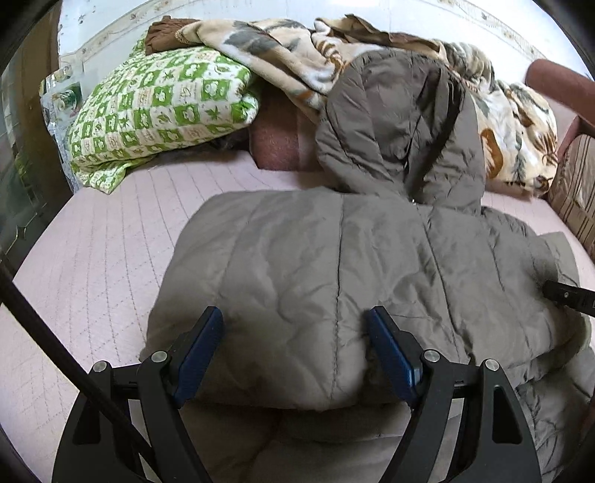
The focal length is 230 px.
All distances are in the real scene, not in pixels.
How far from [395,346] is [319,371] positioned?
3.8cm

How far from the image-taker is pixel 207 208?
0.639ft

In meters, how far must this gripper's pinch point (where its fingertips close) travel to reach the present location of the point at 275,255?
0.034

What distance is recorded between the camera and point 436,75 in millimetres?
229

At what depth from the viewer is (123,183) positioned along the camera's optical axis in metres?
0.364

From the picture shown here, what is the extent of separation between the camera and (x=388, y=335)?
0.086 m

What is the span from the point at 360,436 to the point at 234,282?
0.113 m

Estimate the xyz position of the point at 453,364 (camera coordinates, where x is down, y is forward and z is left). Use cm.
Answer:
(4.4, 6.4, -6.0)

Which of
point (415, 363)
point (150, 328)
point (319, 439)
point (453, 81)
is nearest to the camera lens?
point (415, 363)

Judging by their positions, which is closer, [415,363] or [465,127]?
[415,363]

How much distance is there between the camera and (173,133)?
0.310m

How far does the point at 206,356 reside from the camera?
0.285 ft

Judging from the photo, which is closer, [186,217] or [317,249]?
[317,249]

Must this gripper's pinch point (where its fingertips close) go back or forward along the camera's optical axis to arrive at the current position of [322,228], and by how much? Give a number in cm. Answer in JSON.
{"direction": "forward", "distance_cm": 3.2}

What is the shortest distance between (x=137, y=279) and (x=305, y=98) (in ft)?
1.129

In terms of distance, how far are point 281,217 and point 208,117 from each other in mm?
242

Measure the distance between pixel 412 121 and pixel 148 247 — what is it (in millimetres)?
425

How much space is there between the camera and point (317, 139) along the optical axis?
27.0cm

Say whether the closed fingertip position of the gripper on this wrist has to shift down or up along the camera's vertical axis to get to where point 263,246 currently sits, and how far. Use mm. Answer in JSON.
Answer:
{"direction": "up", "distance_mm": 36}

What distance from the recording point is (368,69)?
0.228 metres

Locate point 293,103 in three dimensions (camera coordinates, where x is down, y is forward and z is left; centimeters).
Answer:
(-25.4, 34.7, 0.5)

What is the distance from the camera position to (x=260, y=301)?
0.119 metres

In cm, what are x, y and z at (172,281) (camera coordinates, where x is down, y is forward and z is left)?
(2.3, 14.2, 8.6)

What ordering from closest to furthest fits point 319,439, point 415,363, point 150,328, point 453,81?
1. point 415,363
2. point 319,439
3. point 150,328
4. point 453,81

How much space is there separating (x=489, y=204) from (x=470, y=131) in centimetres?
17.6

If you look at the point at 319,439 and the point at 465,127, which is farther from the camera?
the point at 465,127

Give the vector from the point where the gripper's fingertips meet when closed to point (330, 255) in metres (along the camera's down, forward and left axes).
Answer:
(-0.030, 0.011, -0.021)
